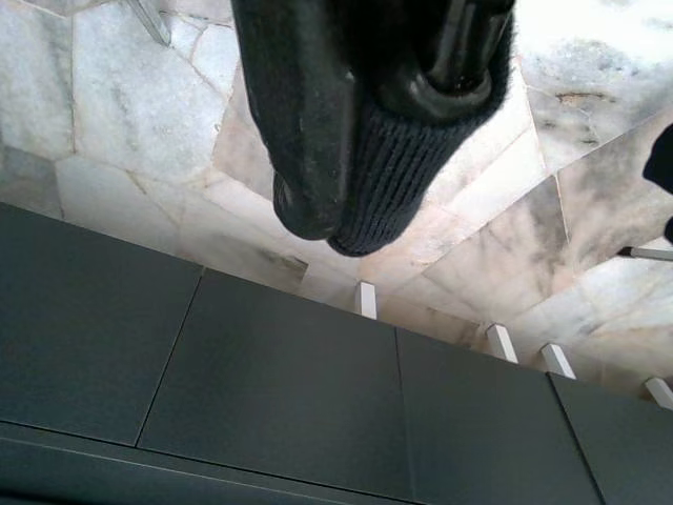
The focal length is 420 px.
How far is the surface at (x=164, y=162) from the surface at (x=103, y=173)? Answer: 13.1 cm
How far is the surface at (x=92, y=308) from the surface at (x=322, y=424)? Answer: 33.6 cm
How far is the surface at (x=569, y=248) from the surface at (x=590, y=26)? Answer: 46.1 cm
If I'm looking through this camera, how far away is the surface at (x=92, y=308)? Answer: 53.8 cm
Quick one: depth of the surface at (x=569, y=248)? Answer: 93.2 cm
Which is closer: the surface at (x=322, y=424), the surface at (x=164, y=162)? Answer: the surface at (x=322, y=424)
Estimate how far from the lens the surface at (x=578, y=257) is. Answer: 94.6 cm
